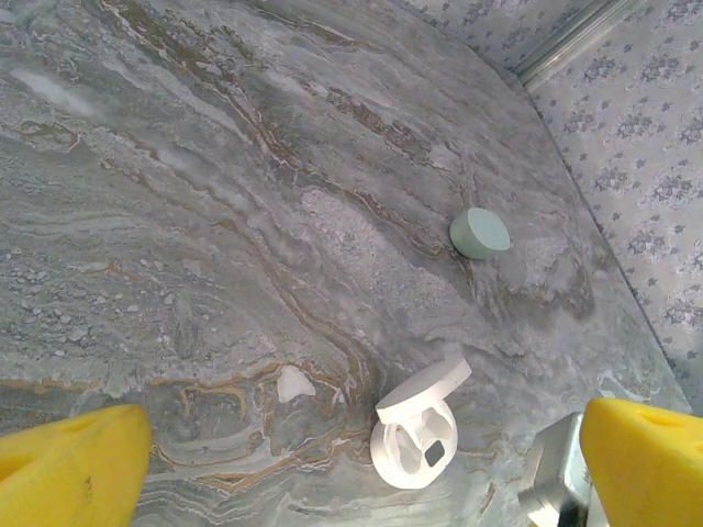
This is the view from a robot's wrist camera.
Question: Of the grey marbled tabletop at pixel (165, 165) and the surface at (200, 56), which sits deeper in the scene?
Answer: The surface at (200, 56)

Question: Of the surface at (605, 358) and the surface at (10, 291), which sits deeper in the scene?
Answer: The surface at (605, 358)

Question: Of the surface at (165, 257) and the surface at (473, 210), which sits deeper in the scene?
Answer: The surface at (473, 210)

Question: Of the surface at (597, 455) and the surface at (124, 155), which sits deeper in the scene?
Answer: The surface at (124, 155)

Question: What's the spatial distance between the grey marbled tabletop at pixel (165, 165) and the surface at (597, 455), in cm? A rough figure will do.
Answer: 22 cm

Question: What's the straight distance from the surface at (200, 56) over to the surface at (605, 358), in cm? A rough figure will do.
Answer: 47 cm

